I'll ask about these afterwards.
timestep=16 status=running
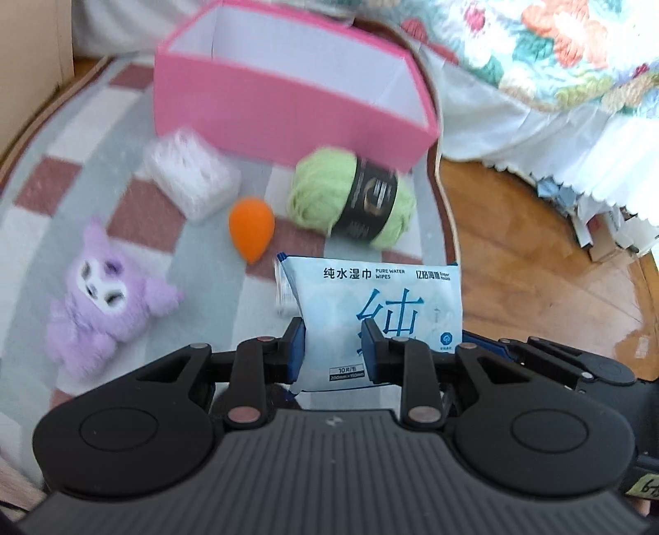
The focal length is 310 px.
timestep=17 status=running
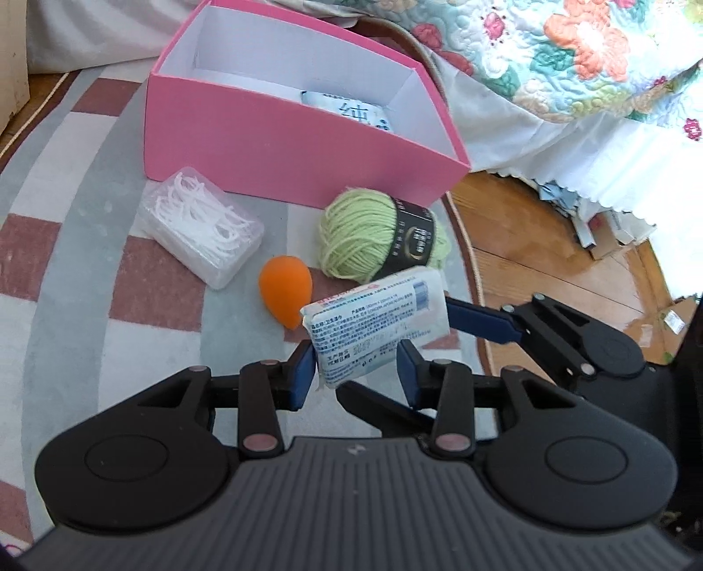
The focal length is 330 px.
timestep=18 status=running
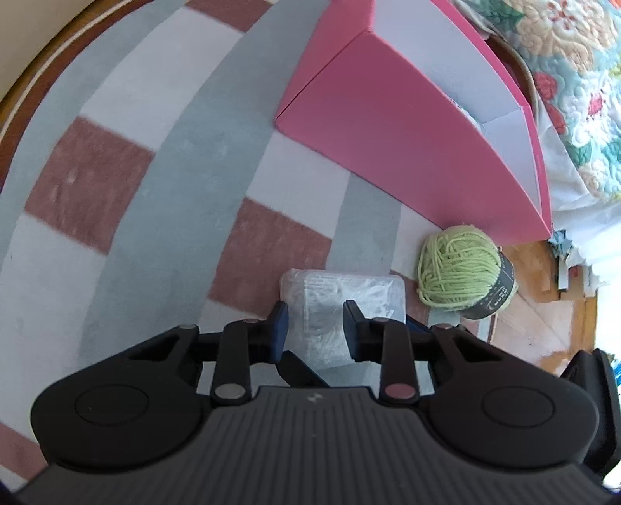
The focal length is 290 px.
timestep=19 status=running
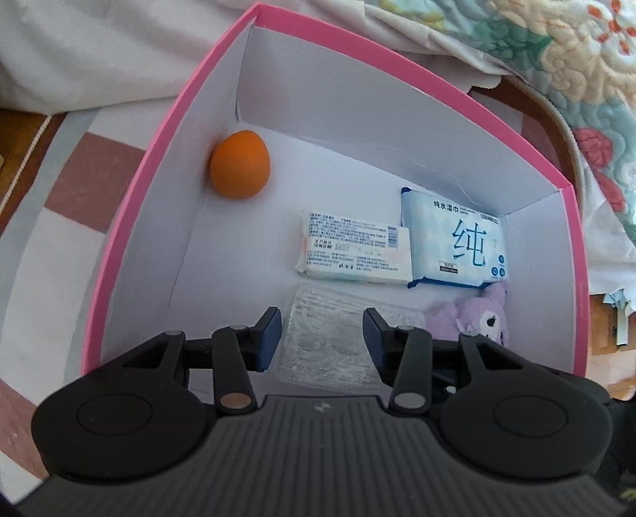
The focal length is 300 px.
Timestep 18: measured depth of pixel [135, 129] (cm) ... 14.7
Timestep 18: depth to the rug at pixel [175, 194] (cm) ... 15.7
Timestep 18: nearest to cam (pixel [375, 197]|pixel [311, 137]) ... pixel [311, 137]
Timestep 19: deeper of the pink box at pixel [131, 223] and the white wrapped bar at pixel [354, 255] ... white wrapped bar
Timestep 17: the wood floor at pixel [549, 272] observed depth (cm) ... 54.8
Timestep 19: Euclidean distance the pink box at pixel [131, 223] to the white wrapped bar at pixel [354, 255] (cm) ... 14.0
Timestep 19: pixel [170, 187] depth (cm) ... 11.0
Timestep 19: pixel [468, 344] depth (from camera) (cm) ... 8.5
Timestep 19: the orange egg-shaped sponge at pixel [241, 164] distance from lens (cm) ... 17.3
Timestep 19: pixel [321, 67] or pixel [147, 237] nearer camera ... pixel [147, 237]
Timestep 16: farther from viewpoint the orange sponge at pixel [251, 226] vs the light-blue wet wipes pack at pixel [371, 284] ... orange sponge
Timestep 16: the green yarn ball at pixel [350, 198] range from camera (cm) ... 26.4
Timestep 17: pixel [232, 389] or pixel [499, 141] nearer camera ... pixel [232, 389]
